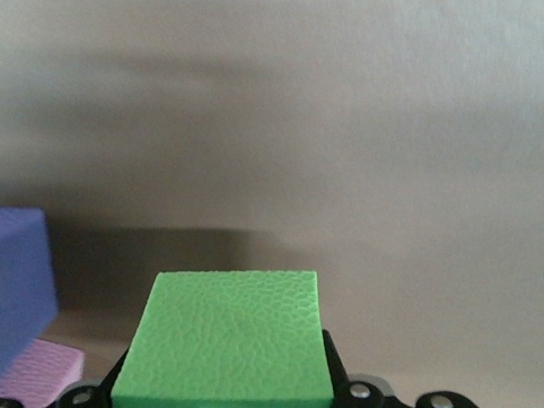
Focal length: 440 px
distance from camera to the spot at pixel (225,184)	0.21m
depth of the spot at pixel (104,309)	0.24m
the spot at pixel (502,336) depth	0.23m
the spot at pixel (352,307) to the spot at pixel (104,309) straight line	0.14m
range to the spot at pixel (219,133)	0.20m
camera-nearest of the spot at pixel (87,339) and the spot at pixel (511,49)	The spot at pixel (511,49)
